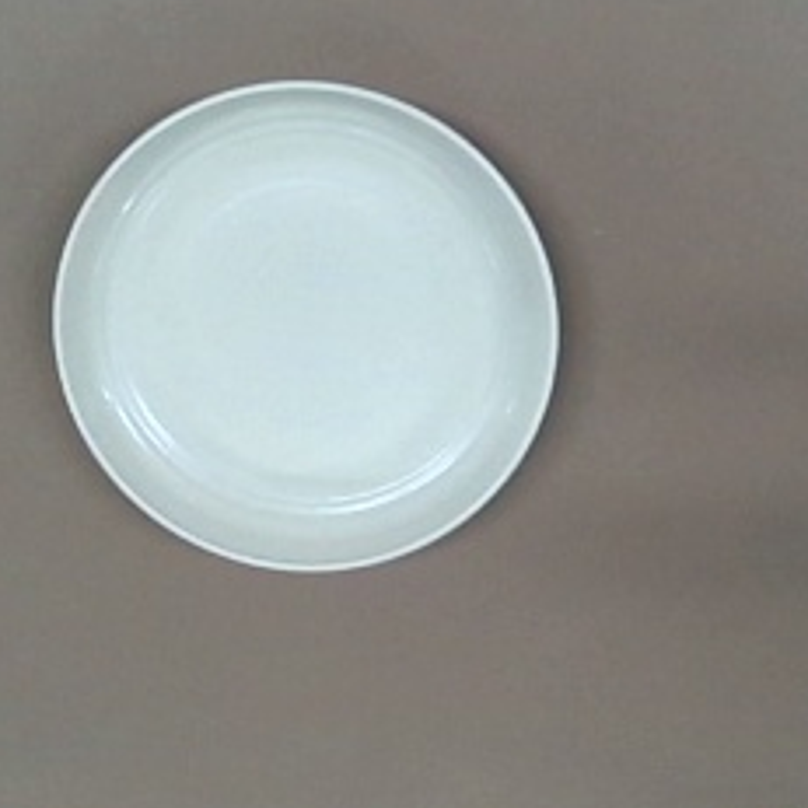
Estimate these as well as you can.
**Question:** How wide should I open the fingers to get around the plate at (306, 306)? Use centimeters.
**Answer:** 19.8 centimeters

